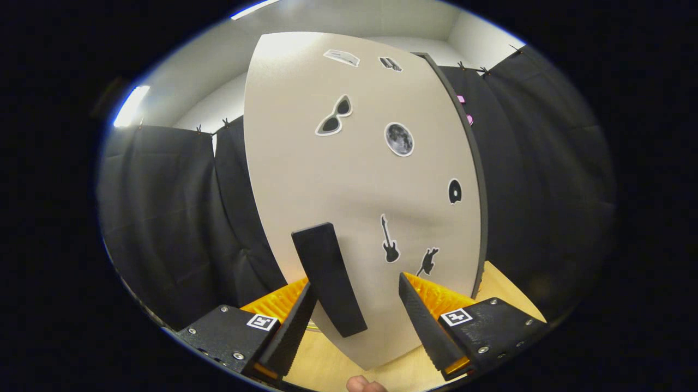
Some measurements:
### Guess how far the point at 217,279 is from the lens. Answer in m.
About 0.714 m.

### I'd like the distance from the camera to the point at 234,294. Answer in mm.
About 741 mm.

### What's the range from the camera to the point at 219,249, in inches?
About 30.5 in.

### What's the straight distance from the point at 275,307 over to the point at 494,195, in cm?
About 101.9 cm.

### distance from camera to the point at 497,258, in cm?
About 74.6 cm.

